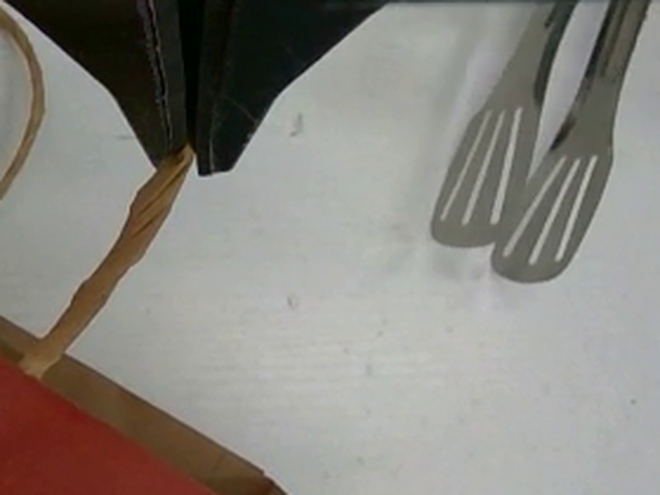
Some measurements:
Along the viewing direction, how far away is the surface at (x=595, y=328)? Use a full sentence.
From the lens, the surface at (x=595, y=328) is about 40.7 centimetres away.
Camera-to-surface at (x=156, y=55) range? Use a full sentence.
The surface at (x=156, y=55) lies at roughly 9.5 centimetres from the camera.
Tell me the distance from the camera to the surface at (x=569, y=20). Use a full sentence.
Measured from the camera, the surface at (x=569, y=20) is 40.9 centimetres away.
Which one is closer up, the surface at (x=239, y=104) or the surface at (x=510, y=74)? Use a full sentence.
Between the surface at (x=239, y=104) and the surface at (x=510, y=74), the one more in the foreground is the surface at (x=239, y=104).
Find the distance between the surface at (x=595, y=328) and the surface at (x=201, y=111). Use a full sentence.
Measured in 3D, the distance from the surface at (x=595, y=328) to the surface at (x=201, y=111) is 32.3 centimetres.
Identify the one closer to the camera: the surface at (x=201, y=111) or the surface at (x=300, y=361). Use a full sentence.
When the surface at (x=201, y=111) and the surface at (x=300, y=361) are compared by distance to the camera, the closer is the surface at (x=201, y=111).
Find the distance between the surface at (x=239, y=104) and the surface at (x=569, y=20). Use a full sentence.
Measured point to point, the surface at (x=239, y=104) and the surface at (x=569, y=20) are 32.7 centimetres apart.
